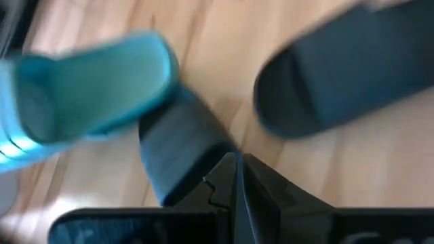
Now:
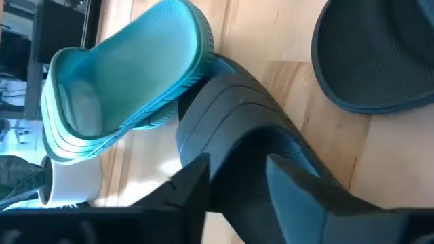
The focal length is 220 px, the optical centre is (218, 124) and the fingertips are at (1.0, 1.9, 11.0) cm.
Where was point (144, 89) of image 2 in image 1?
[108, 104]
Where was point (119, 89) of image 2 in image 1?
[78, 103]
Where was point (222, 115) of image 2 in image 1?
[191, 131]
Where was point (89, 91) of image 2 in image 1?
[40, 97]
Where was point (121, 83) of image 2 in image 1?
[81, 98]
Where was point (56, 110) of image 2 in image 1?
[11, 108]
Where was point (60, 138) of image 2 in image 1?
[5, 137]
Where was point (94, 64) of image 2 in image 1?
[55, 73]
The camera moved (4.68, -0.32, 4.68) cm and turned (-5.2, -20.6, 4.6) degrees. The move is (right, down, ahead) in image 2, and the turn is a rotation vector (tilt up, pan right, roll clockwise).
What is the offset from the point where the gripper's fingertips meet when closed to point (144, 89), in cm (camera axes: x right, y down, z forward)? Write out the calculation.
In image 1: (108, 104)
Lens distortion: small
Corrected for the turn = (108, 104) rotated by (5.2, 20.6, -4.6) degrees = (193, 92)
Shift in x = 193 - 144 = 49 px
Pixels from centre = 193 - 218 = -25 px
Depth = (focal length * move right - pixels from centre * move ahead) / shift = (220 * 4.68 - (-25) * 4.68) / 49 = (1029.6 - (-117)) / 49 = 1146.6 / 49 = 23.4 cm
Right of the camera = (x - centre x) * depth / focal length = (144 - 218) * 23.4 / 220 = -7.9 cm
Down from the camera = (y - centre y) * depth / focal length = (89 - 124) * 23.4 / 220 = -3.7 cm
Offset = (right, down, depth) - fingertips = (-7.9, -3.7, 23.4) - (1.0, 1.9, 11.0) = (-8.9, -5.6, 12.4) cm
Is that point where the fingertips would close? no
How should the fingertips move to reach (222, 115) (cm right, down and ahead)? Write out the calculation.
In image 1: (191, 131)
Lens distortion: small
Corrected for the turn = (191, 131) rotated by (5.2, 20.6, -4.6) degrees = (271, 110)
Shift in x = 271 - 222 = 49 px
Pixels from centre = 271 - 218 = 53 px
Depth = (focal length * move right - pixels from centre * move ahead) / shift = (220 * 4.68 - 53 * 4.68) / 49 = (1029.6 - 248.04) / 49 = 781.56 / 49 = 16.0 cm
Right of the camera = (x - centre x) * depth / focal length = (222 - 218) * 16.0 / 220 = 0.3 cm
Down from the camera = (y - centre y) * depth / focal length = (115 - 124) * 16.0 / 220 = -0.7 cm
Offset = (right, down, depth) - fingertips = (0.3, -0.7, 16.0) - (1.0, 1.9, 11.0) = (-0.7, -2.6, 5.0) cm
Is that point where the fingertips would close? no
